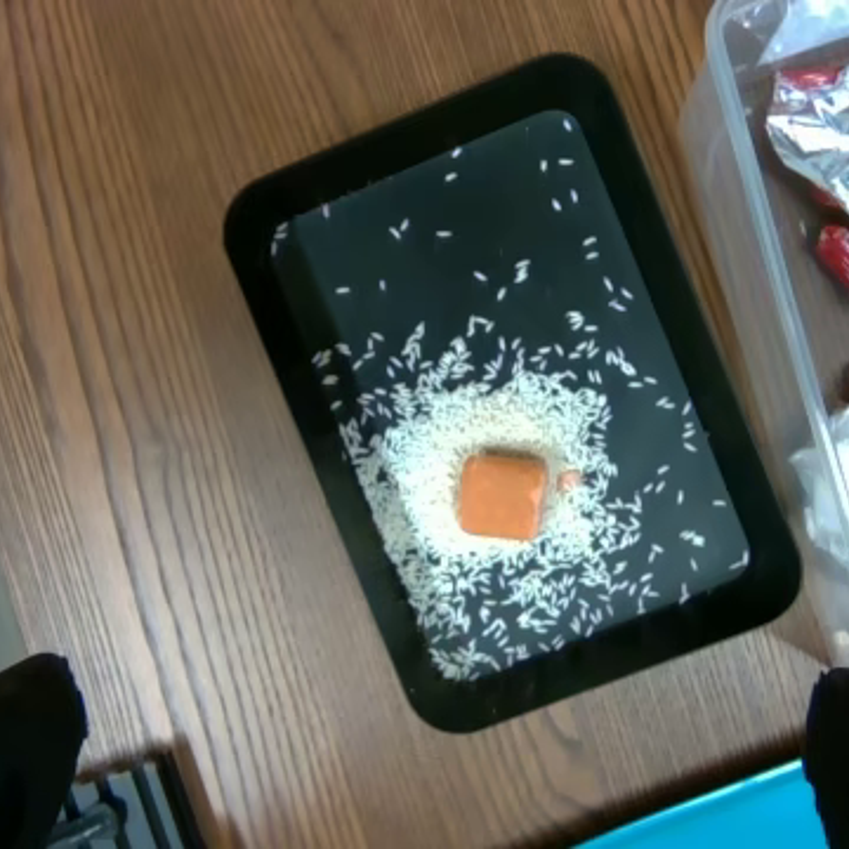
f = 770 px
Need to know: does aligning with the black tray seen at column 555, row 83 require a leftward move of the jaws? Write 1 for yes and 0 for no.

0

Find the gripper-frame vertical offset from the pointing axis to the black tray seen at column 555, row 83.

59 millimeters up

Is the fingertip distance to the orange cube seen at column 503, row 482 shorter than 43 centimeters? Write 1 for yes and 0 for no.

1

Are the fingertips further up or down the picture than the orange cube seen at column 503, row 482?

down

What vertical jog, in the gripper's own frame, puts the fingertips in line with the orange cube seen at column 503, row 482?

107 millimeters down

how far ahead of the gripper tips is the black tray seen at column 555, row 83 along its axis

331 millimeters

